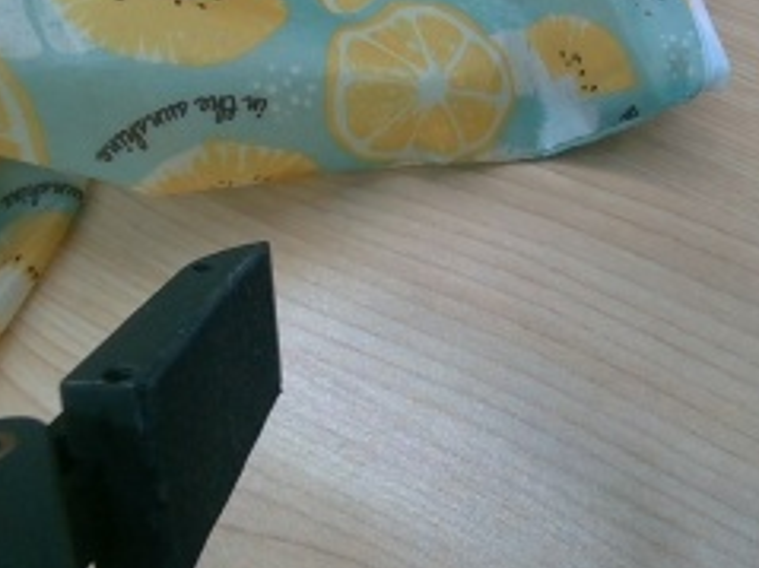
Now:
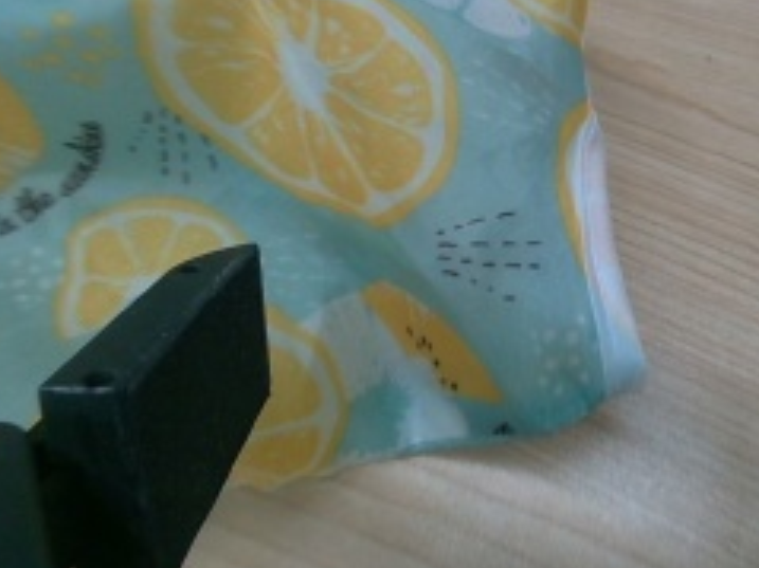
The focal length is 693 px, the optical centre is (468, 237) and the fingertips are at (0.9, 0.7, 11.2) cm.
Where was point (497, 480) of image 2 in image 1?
[604, 178]
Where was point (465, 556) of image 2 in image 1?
[587, 219]
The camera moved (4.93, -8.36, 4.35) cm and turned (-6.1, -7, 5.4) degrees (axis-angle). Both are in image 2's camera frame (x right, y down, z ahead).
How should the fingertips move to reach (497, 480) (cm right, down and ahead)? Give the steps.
Match in image 1: (604, 178)
Lens distortion: small
Without the rotation = (604, 178) rotated by (6.1, 7, -5.4) degrees = (687, 82)
Shift in y = 82 - 480 = -398 px
Pixels from centre = 82 - 237 = -155 px
Depth = (focal length · move down - pixels from centre · move ahead) / shift = (693 · (-8.36) - (-155) · 4.35) / (-398) = (-5793.48 - (-674.25)) / (-398) = -5119.23 / (-398) = 12.9 cm
Right of the camera = (x - centre x) · depth / focal length = (497 - 468) · 12.9 / 693 = 0.5 cm
Down from the camera = (y - centre y) · depth / focal length = (480 - 237) · 12.9 / 693 = 4.5 cm
From the fingertips = (right, down, depth) - fingertips = (0.5, 4.5, 12.9) - (0.9, 0.7, 11.2) = (-0.4, 3.8, 1.7) cm
Is that point where the fingertips would close? no
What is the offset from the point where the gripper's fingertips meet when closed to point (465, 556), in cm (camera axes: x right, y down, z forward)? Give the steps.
Match in image 1: (587, 219)
Lens distortion: small
Without the rotation = (587, 219) rotated by (6.1, 7, -5.4) degrees = (672, 127)
Shift in y = 127 - 556 = -429 px
Pixels from centre = 127 - 237 = -110 px
Depth = (focal length · move down - pixels from centre · move ahead) / shift = (693 · (-8.36) - (-110) · 4.35) / (-429) = (-5793.48 - (-478.5)) / (-429) = -5314.98 / (-429) = 12.4 cm
Right of the camera = (x - centre x) · depth / focal length = (465 - 468) · 12.4 / 693 = -0.1 cm
Down from the camera = (y - centre y) · depth / focal length = (556 - 237) · 12.4 / 693 = 5.7 cm
From the fingertips = (right, down, depth) - fingertips = (-0.1, 5.7, 12.4) - (0.9, 0.7, 11.2) = (-1.0, 5.0, 1.2) cm
Is that point where the fingertips would close? no
